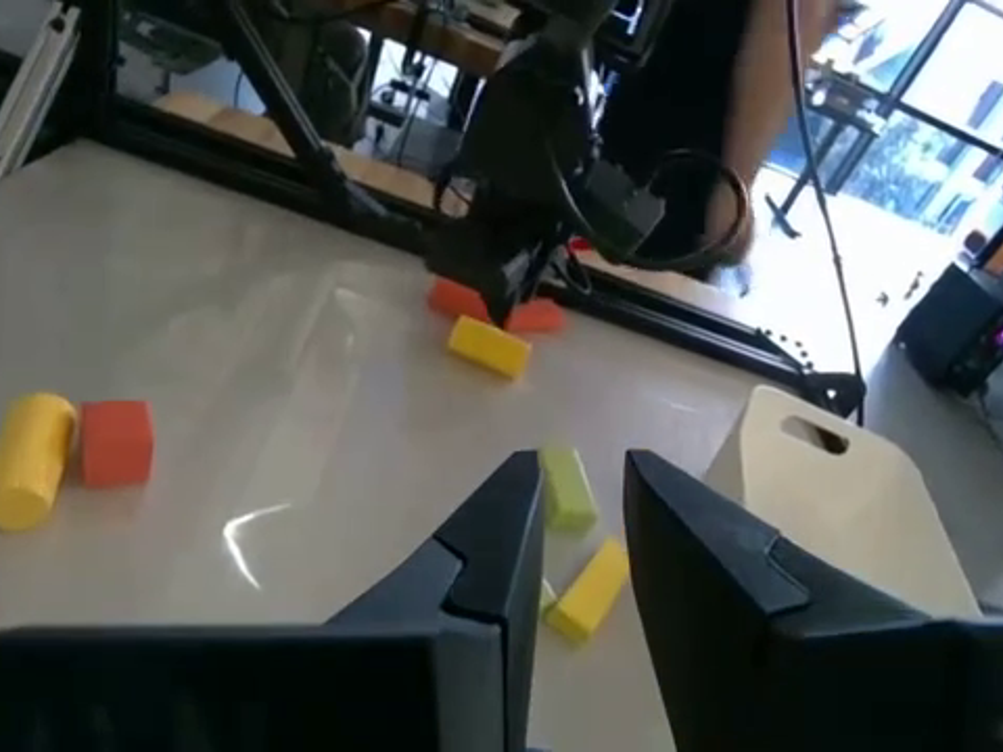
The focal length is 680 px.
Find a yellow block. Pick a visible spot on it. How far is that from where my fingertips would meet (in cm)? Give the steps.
Where the fingertips would meet: at (599, 486), depth: about 10.9 cm
Yellow block: at (15, 491), depth: about 28.9 cm
Forward = object depth - fingertip depth = 28.9 - 10.9 = 18.0 cm
Right of the fingertips: about -23.4 cm
Down from the fingertips: about 3.4 cm
Distance = sqrt(forward^2 + right^2 + down^2) = sqrt(18.0^2 + (-23.4)^2 + 3.4^2) = 29.7 cm
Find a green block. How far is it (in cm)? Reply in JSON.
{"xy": [571, 508], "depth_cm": 42.8}
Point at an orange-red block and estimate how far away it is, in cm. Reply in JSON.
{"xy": [529, 320], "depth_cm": 59.9}
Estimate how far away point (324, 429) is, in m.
0.423
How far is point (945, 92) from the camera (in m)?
4.087
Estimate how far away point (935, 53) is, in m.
4.009
